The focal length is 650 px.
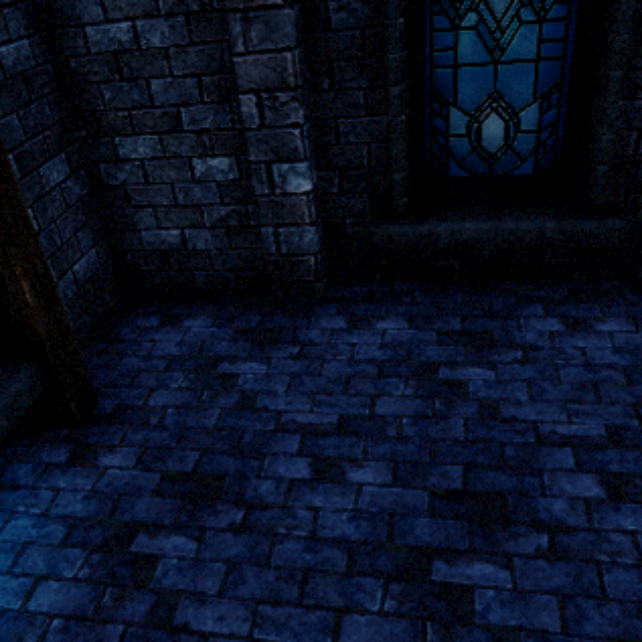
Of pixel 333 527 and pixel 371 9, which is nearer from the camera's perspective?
pixel 333 527

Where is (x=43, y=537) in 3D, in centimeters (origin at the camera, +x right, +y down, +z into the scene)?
(-147, 115, 333)

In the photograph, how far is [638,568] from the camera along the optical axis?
9.50 feet

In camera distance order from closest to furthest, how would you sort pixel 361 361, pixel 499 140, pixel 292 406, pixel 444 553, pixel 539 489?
pixel 444 553 → pixel 539 489 → pixel 292 406 → pixel 361 361 → pixel 499 140

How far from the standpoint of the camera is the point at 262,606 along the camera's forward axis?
289 cm

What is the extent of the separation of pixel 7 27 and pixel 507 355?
3786 millimetres

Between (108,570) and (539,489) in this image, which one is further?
(539,489)

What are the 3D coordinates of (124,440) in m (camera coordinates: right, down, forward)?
(-1.22, 0.74, 3.93)

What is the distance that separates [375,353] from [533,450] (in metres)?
1.29

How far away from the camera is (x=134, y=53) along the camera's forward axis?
4421 millimetres

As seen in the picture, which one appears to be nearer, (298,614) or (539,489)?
(298,614)

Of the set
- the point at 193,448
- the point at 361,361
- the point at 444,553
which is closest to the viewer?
the point at 444,553

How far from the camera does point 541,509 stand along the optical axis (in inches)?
127

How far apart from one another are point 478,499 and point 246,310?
2.49 metres

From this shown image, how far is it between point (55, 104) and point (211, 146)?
1.11 m

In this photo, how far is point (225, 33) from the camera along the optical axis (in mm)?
4255

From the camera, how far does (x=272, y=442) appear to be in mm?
3797

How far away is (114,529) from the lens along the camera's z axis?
334 cm

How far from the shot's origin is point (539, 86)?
4.55 meters

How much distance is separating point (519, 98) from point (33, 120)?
130 inches

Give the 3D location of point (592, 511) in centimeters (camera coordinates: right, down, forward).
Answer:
(132, 93, 318)

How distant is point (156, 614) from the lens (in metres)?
2.89

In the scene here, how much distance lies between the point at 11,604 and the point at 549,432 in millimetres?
2930
